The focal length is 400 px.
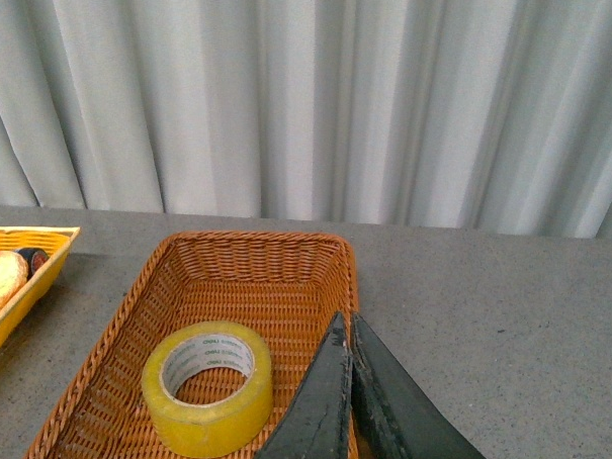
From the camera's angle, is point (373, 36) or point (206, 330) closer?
point (206, 330)

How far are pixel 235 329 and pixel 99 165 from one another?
1.412 feet

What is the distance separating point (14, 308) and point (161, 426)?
23.9cm

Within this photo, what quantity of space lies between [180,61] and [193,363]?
1.354 ft

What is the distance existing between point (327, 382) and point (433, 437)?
0.79 inches

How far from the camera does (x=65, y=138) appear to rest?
0.666 metres

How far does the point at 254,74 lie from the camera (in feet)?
1.922

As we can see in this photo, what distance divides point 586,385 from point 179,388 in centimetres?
41.2

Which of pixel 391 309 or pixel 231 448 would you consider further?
pixel 391 309

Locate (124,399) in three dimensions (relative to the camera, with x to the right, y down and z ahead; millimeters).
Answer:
(-166, 157, 365)

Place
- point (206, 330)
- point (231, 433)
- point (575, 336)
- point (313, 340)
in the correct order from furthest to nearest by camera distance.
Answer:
point (575, 336) > point (313, 340) > point (206, 330) > point (231, 433)

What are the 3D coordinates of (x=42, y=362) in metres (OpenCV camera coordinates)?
(-0.284, 0.144, 0.428)

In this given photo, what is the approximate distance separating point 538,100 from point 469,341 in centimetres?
37.5

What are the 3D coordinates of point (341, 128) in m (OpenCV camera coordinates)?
(0.057, -0.161, 0.645)

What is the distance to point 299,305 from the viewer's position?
19.22 inches

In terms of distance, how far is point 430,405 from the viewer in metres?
0.069

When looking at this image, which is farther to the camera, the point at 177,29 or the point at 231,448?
the point at 177,29

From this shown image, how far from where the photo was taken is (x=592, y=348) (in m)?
0.455

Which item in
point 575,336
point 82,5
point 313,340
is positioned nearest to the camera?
point 313,340

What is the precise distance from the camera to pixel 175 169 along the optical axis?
668mm

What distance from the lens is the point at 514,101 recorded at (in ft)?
1.994

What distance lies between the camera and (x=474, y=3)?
52.9 cm

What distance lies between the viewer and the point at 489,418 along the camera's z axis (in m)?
0.378
